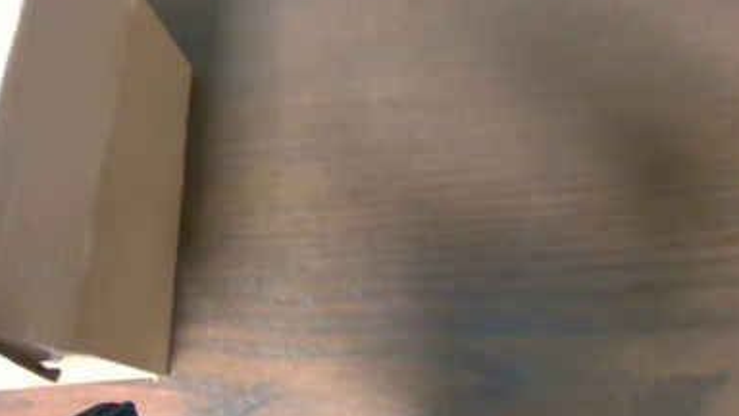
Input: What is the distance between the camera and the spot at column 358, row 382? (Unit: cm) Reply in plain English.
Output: It's roughly 22.0 cm from the lens.
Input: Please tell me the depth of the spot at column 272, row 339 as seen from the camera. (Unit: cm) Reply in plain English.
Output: Estimated at 23.1 cm.
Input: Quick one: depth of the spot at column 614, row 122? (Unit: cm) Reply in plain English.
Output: Close to 24.2 cm.
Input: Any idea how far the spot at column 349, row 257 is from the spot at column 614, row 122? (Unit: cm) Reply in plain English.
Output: About 11.8 cm apart.
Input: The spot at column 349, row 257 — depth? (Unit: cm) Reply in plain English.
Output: 23.8 cm or so.
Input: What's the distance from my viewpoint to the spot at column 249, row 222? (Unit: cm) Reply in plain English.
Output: That's 25.0 cm.
